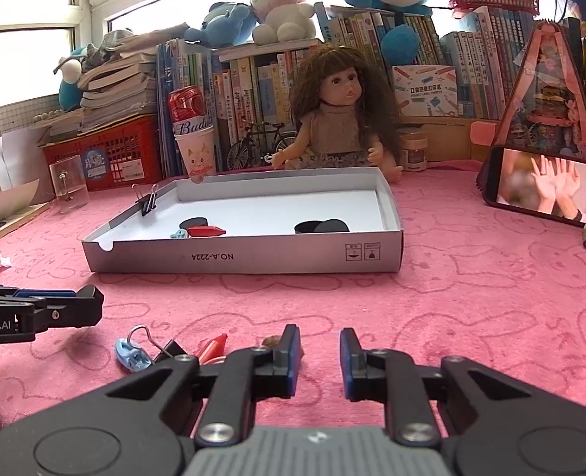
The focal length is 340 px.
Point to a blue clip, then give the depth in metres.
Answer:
[130, 355], 0.180 metres

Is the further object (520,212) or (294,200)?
(294,200)

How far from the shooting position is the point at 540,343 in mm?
164

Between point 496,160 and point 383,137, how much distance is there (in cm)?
20.0

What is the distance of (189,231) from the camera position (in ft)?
1.180

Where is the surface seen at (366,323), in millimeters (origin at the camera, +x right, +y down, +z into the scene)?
(46, 55, 212)

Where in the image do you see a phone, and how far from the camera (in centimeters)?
(547, 185), 33.0 centimeters

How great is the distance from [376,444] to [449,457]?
0.014 m

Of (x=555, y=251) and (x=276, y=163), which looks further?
(x=276, y=163)

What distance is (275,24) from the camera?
2.049 feet

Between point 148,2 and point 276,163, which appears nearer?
point 276,163

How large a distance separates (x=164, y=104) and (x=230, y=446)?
2.422ft

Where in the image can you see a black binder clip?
(163, 347)

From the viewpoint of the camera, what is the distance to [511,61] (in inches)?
19.88

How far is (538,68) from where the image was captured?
0.308 meters

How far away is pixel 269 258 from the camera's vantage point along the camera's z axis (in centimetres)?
27.4

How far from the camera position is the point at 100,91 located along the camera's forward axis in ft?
2.122

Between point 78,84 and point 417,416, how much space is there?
0.888 metres

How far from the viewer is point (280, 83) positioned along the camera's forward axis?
646 millimetres

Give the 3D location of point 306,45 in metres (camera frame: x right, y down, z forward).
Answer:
(0.020, -0.370, 0.591)
